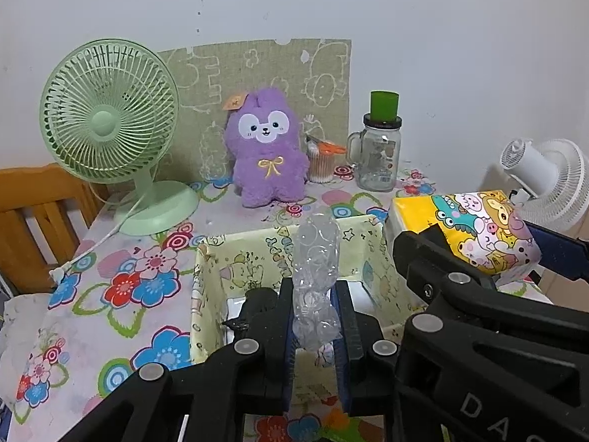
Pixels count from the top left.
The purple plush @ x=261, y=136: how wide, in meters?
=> 0.120
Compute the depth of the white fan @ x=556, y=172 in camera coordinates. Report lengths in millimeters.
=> 612
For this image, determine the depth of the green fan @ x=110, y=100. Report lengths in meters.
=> 0.324
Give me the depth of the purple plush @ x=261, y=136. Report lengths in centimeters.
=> 52.3
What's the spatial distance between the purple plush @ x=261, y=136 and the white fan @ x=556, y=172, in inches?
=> 28.9
